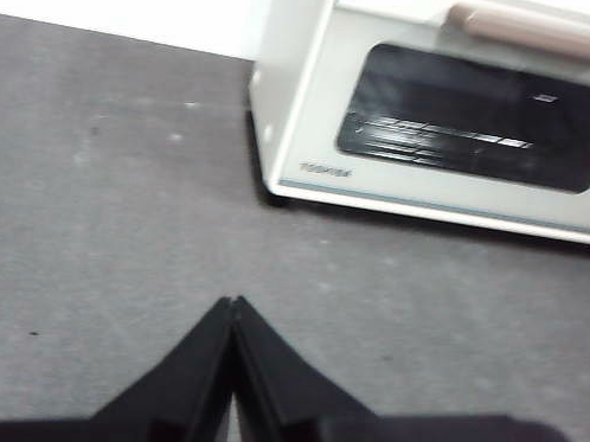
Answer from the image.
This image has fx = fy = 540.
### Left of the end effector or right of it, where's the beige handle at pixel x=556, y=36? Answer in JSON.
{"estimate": "right"}

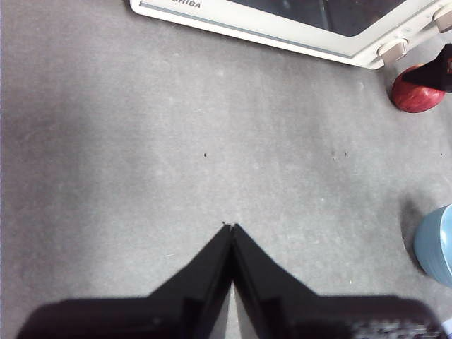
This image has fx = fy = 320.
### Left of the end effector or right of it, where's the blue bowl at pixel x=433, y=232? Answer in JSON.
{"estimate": "right"}

